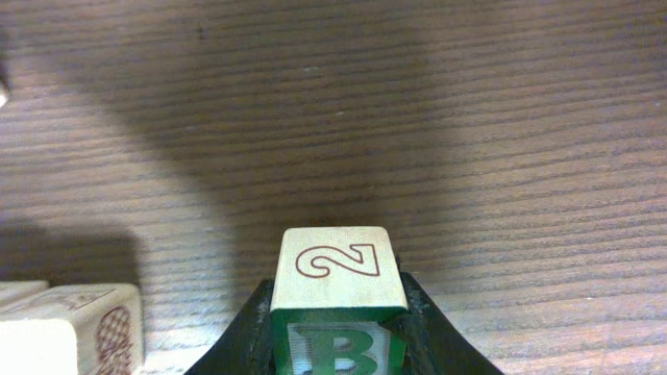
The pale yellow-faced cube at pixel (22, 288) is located 10 centimetres from the end effector's fingertips.
